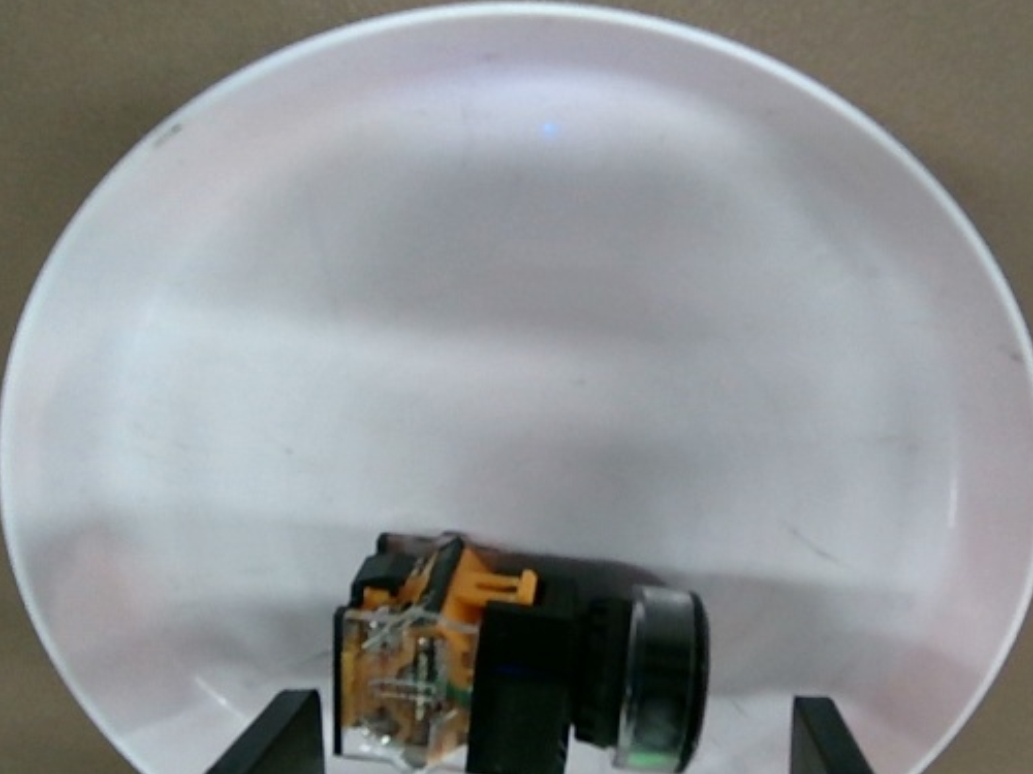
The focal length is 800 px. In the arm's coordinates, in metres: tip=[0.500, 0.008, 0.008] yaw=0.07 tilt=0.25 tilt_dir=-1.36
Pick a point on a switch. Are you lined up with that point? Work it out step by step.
Switch: pixel (509, 669)
Going straight down, the gripper lands at: (564, 715)
Gap right in the picture ≈ -0.008 m
Gap up in the picture ≈ 0.024 m
Picture right, in the arm's axes = (cos(yaw), sin(yaw)) = (cos(0.07), sin(0.07)) = (0.998, 0.070)
Picture up, in the arm's axes = (-sin(yaw), cos(yaw)) = (-0.070, 0.998)
Move = gap right × picture right + gap up × picture up = -0.008 × (0.998, 0.070) + 0.024 × (-0.070, 0.998) = (-0.010, 0.023) m
New position = tip + move = (0.500, 0.008) + (-0.010, 0.023) = (0.490, 0.031) m
Distance to move = √((-0.010)² + 0.023²) = 0.025 m
Lined up (within 0.02 m)? 0.025 ≥ 0.02, so no
